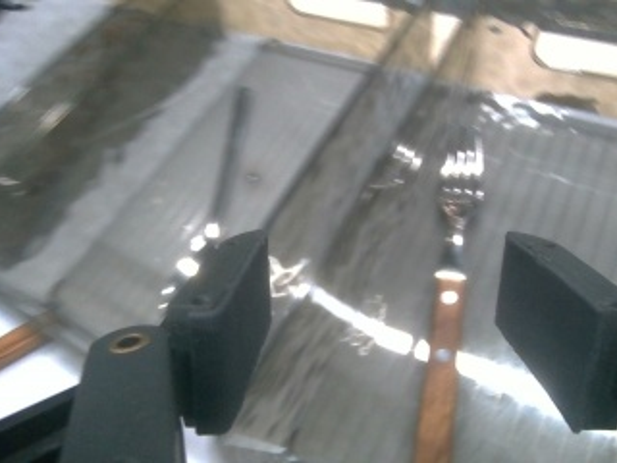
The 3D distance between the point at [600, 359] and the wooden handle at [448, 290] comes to 13 cm.
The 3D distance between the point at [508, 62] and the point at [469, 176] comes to 8 cm.
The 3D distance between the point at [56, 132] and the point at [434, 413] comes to 29 cm.
